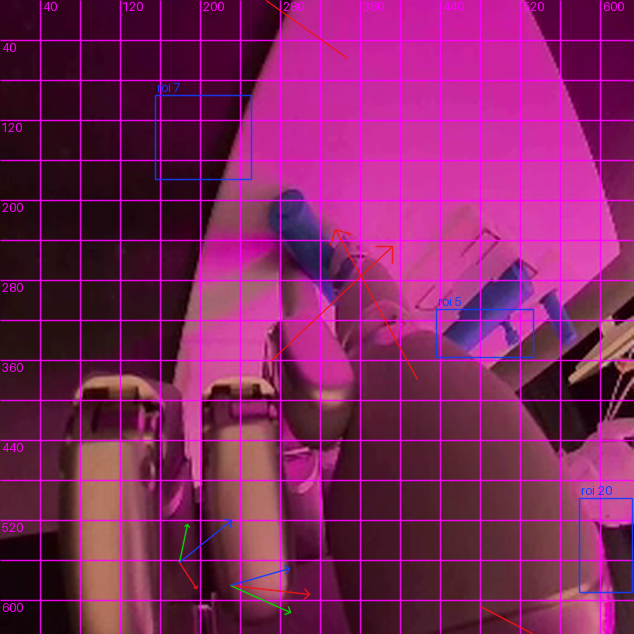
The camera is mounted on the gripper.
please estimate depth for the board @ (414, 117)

10.8 cm

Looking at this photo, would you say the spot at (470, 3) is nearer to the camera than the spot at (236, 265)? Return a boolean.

True

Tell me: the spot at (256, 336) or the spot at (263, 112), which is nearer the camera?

The spot at (263, 112)

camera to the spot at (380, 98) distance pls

10.0 cm

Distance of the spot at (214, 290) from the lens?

14.0 cm

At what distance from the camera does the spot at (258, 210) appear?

11.9 cm

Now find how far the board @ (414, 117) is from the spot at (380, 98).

1.6 cm

